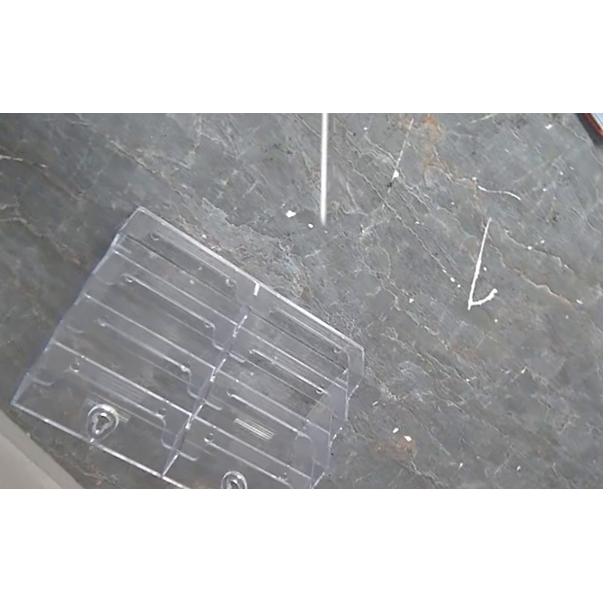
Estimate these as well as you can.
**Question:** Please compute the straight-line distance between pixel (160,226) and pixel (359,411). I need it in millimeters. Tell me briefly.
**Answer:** Roughly 215 mm.

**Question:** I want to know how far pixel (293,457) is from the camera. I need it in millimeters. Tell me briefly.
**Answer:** The depth is 463 mm.

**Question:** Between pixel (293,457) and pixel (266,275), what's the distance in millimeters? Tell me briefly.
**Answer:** 166 mm

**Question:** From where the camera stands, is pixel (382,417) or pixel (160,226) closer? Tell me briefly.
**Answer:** Pixel (160,226) sits closer.

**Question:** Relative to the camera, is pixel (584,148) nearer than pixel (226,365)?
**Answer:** Yes

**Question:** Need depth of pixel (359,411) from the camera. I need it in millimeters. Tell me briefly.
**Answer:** 442 mm.

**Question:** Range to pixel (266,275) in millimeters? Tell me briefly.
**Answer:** It's roughly 389 mm from the lens.

